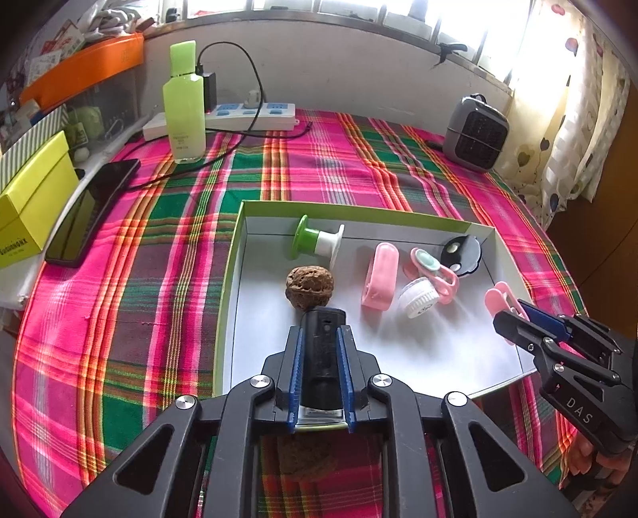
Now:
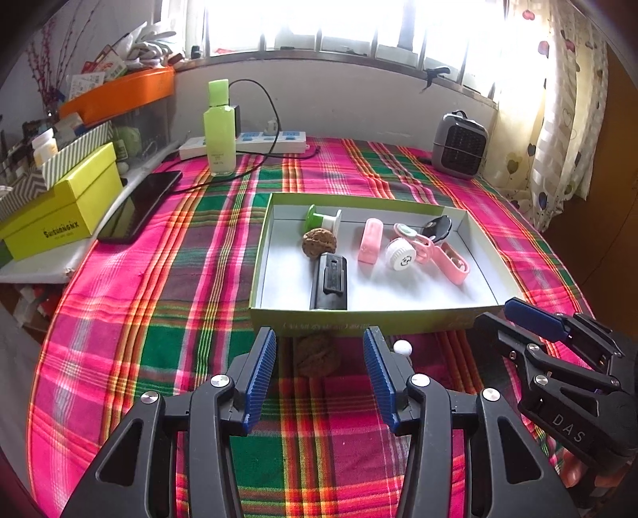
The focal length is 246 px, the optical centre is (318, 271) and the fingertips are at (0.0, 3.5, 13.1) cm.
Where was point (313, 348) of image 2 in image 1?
[303, 460]
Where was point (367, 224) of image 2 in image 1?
[377, 253]
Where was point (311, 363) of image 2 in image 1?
[301, 475]
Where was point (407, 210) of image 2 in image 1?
[426, 226]
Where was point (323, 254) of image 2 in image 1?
[315, 308]
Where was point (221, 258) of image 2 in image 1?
[178, 299]
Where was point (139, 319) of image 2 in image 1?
[91, 384]
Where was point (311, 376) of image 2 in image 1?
[302, 480]
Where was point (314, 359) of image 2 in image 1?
[305, 473]
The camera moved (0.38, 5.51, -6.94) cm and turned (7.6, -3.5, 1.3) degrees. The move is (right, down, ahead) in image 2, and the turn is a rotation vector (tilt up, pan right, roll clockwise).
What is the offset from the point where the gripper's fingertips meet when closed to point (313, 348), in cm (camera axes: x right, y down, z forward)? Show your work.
In image 1: (303, 460)
Lens distortion: too large to triangulate
Depth by eye ≈ 15.0 cm
Right of the camera ≈ -0.4 cm
Down from the camera ≈ 4.9 cm
From the fingertips = (right, down, depth) - fingertips = (-0.4, 4.9, 15.0) - (0.0, 3.5, 13.1) = (-0.4, 1.4, 1.9) cm
Is that point where the fingertips would close? no
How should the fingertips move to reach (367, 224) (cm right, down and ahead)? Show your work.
In image 1: (377, 253)
Lens distortion: small
Corrected for the turn = (377, 253) rotated by (-7.6, 3.5, -1.3) degrees = (393, 284)
Parallax in y = 284 - 224 = 60 px
Pixels from centre = 284 - 271 = 13 px
Depth = (focal length · move down - pixels from centre · move ahead) / parallax = (246 · 5.51 - 13 · (-6.94)) / 60 = (1355.46 - (-90.22)) / 60 = 1445.68 / 60 = 24.1 cm
Right of the camera = (x - centre x) · depth / focal length = (367 - 318) · 24.1 / 246 = 4.8 cm
Down from the camera = (y - centre y) · depth / focal length = (224 - 271) · 24.1 / 246 = -4.6 cm
From the fingertips = (right, down, depth) - fingertips = (4.8, -4.6, 24.1) - (0.0, 3.5, 13.1) = (4.8, -8.1, 11.0) cm
Is that point where the fingertips would close? no
